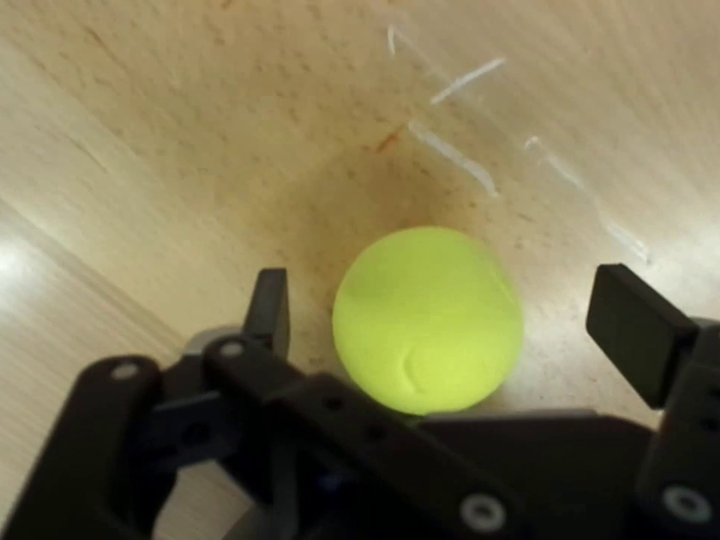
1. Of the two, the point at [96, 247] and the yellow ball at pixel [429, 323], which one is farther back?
The point at [96, 247].
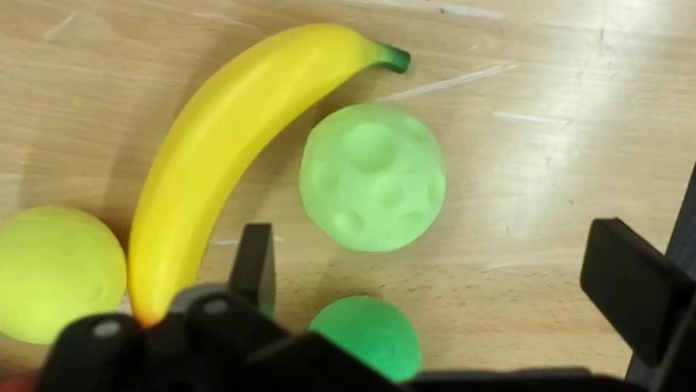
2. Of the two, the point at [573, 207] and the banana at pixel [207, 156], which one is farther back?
The point at [573, 207].
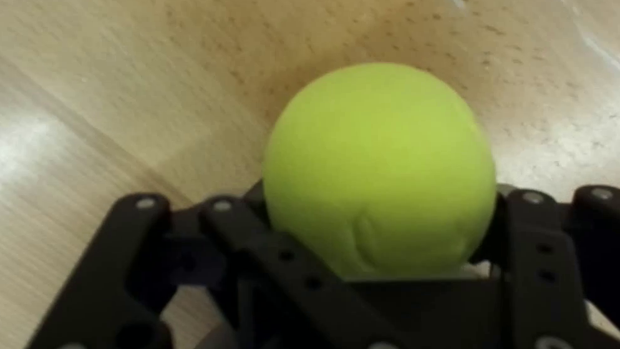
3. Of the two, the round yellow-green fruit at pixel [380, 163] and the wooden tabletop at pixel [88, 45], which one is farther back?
The wooden tabletop.
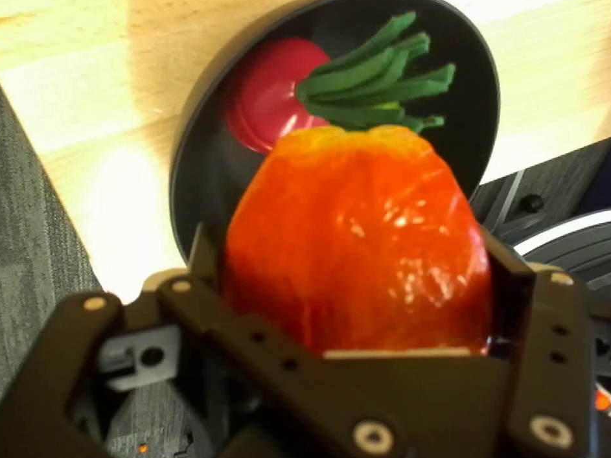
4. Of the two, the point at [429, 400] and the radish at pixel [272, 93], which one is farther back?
The radish at pixel [272, 93].
